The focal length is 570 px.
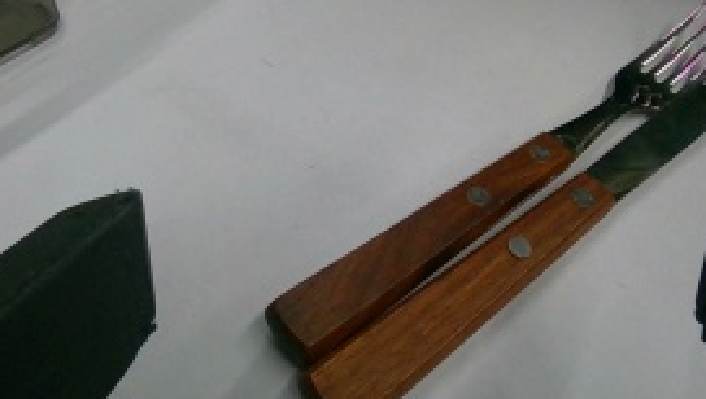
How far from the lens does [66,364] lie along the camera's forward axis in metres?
0.069

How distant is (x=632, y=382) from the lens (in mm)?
132

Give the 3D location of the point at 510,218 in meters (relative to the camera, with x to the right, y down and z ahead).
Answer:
(0.043, 0.005, 0.153)

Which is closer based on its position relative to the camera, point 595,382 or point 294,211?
point 595,382

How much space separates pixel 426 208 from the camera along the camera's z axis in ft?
0.472

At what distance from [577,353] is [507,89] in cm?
9.4

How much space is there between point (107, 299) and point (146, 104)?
10.5cm

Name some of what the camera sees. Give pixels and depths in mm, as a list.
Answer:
- fork (497, 195): 149 mm

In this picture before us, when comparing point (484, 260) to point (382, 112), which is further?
point (382, 112)

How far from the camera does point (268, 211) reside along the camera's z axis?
0.151 m

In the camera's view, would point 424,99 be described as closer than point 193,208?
No

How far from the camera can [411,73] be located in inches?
7.51

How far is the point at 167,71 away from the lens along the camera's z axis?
7.04 inches

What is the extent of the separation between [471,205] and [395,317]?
0.126 ft

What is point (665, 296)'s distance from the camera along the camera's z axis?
0.148 m

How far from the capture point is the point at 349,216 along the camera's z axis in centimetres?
15.3

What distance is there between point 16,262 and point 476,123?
141mm

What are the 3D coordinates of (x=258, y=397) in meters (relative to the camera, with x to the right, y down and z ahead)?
(-0.020, 0.042, 0.122)
